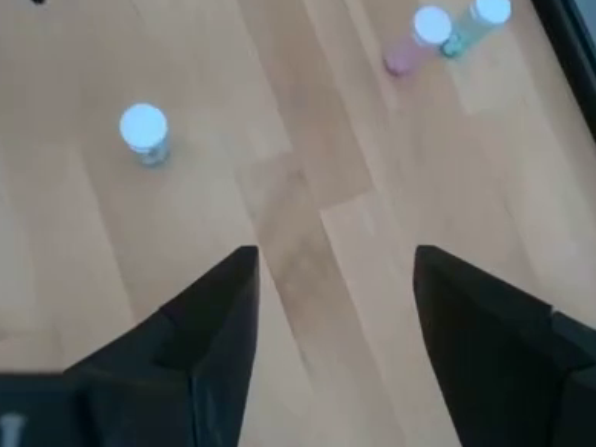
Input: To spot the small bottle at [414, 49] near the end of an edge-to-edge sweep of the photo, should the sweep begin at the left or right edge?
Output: Left.
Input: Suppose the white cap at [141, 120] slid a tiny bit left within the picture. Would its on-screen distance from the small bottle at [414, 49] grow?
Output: Yes.
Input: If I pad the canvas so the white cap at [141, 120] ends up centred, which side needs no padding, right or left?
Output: Right.
